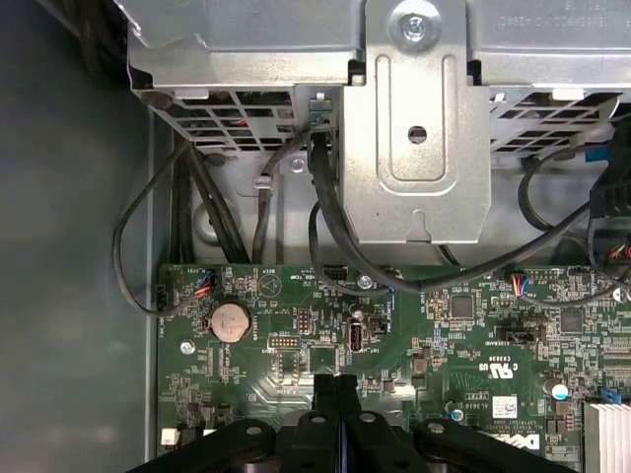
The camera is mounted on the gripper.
the coin battery, width
Give it in inches. Reply in plain English.
A grasp on the coin battery requires a jaw opening of about 0.9 inches.
Please tell me the depth of the metal drive cage as seen from the camera. Give it in inches. Reply in plain English.
The metal drive cage lies at roughly 5.0 inches from the camera.
Compute the depth of the coin battery in camera coordinates. Give it in inches. Reply in plain English.
The camera is separated from the coin battery by 8.0 inches.
